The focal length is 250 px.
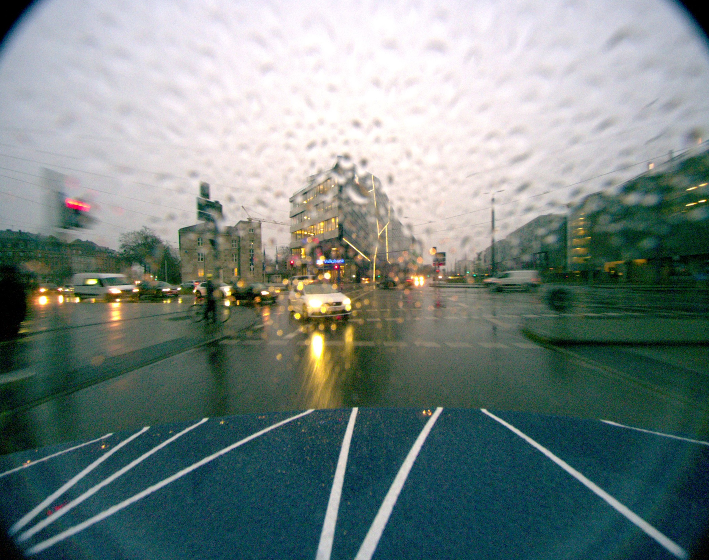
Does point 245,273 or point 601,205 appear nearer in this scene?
point 245,273

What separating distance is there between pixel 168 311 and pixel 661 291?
33.8 metres

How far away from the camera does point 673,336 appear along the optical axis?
5601mm

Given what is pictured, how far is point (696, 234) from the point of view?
4296cm

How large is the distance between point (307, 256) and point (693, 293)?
50.8 meters

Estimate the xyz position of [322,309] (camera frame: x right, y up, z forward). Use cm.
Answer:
(-113, -106, 905)

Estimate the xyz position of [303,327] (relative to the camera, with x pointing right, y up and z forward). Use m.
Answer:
(-1.99, -1.89, 9.92)

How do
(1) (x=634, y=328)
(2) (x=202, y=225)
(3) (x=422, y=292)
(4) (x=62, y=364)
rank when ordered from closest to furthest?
(4) (x=62, y=364) < (1) (x=634, y=328) < (3) (x=422, y=292) < (2) (x=202, y=225)

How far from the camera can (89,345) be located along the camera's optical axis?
6.63 m

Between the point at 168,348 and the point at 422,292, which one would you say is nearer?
the point at 168,348

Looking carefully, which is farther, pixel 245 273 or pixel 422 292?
pixel 245 273

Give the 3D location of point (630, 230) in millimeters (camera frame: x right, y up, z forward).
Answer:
(66692, 11871, 59852)

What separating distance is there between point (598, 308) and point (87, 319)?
2208cm

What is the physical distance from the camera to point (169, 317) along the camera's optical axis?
438 inches

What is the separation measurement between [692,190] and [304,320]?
86762 millimetres

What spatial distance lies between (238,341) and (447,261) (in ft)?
125

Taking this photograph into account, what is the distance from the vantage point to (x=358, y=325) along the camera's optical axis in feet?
29.0

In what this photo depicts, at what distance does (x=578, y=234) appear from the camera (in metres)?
79.3

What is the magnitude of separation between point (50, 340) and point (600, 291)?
30857 millimetres

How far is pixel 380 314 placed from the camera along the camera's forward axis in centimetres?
1119

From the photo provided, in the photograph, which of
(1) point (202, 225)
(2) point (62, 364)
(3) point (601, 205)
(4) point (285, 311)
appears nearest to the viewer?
(2) point (62, 364)

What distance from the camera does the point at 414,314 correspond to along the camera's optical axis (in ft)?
35.2

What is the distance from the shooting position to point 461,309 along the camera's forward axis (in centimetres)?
1185
